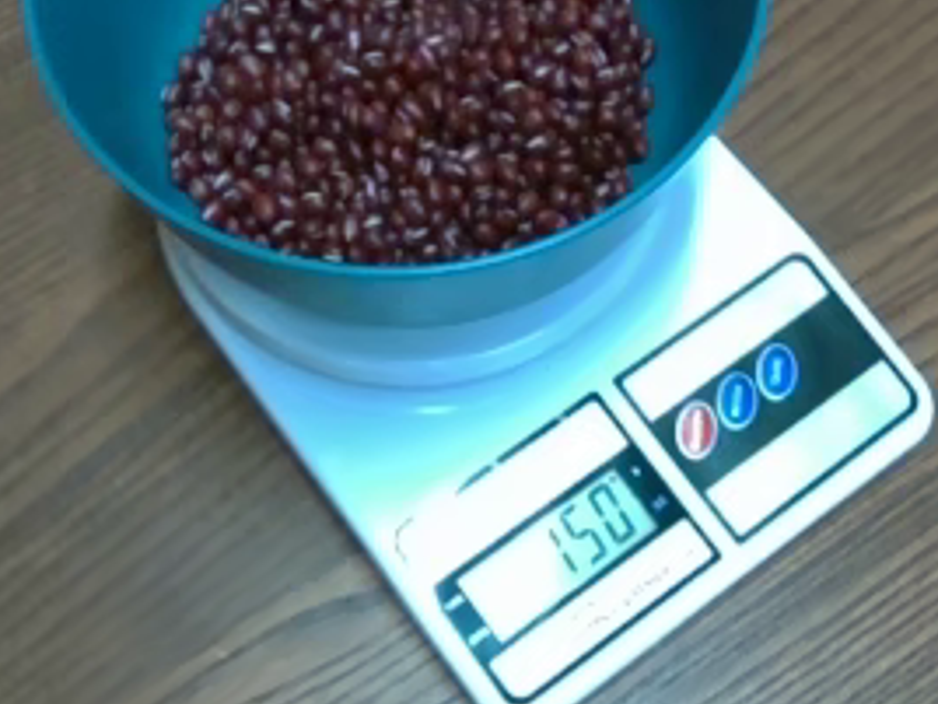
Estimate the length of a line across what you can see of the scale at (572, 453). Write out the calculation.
Actual size ≈ 15.1 cm
Edge pixels: (329, 500), (757, 183)
Size in the image = sqrt((757 - 329)^2 + (500 - 183)^2) = 533 px
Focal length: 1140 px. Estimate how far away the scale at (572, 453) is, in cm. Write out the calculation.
Depth = focal length * actual size / size in the image = 1140 * 15.1 / 533 = 32.3 cm
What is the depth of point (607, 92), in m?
0.30
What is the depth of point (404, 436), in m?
0.30
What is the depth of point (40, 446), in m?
0.32
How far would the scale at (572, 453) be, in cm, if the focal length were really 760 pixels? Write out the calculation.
Depth = focal length * actual size / size in the image = 760 * 15.1 / 533 = 21.5 cm
